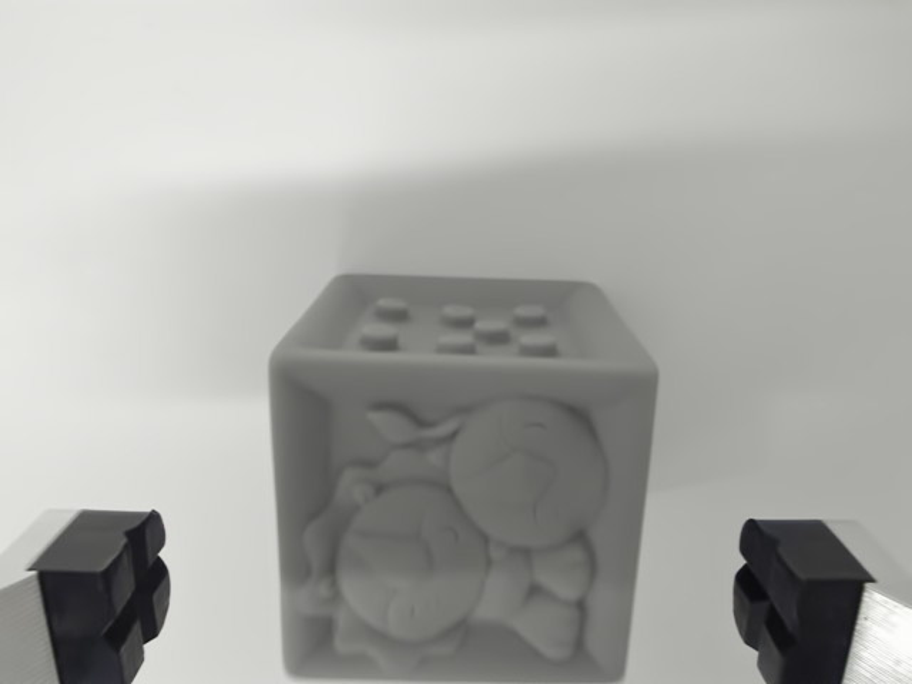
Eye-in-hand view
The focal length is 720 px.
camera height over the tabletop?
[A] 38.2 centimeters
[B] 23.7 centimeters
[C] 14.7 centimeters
[C]
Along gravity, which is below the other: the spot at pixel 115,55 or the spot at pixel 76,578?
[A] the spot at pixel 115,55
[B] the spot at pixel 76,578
[A]
